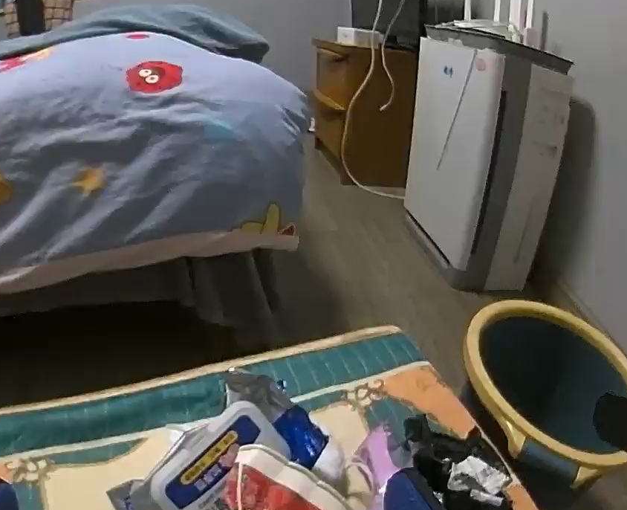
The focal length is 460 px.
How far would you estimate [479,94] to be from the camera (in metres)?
0.91

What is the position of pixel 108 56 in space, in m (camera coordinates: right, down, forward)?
(-0.278, -0.310, 0.588)

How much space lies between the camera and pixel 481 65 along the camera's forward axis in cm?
88.1

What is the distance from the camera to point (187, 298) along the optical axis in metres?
0.65

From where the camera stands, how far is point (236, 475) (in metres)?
0.26

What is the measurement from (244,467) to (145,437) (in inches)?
5.73

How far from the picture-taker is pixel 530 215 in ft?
3.35

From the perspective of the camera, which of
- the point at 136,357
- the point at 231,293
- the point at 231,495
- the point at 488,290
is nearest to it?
the point at 231,495

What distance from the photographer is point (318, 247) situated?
118.9 centimetres

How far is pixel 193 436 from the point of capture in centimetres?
27.8

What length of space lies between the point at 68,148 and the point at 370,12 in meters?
1.56

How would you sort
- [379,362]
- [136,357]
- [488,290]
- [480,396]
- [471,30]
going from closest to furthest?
[480,396] < [379,362] < [136,357] < [471,30] < [488,290]

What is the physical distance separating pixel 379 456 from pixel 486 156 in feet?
2.60

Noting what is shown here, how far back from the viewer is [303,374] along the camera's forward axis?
1.479 feet

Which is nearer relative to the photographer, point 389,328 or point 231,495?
point 231,495

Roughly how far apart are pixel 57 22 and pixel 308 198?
2272 millimetres

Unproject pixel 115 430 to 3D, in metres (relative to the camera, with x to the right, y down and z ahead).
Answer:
(-0.174, 0.154, 0.356)

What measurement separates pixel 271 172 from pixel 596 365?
1.617 ft

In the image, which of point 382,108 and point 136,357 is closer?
point 136,357

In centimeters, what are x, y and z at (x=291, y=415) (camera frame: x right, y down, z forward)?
(-1.4, 11.3, 31.0)

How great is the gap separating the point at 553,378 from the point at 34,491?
0.65 meters

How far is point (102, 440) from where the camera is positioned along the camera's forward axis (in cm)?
34.7

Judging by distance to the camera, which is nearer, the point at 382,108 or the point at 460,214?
the point at 460,214
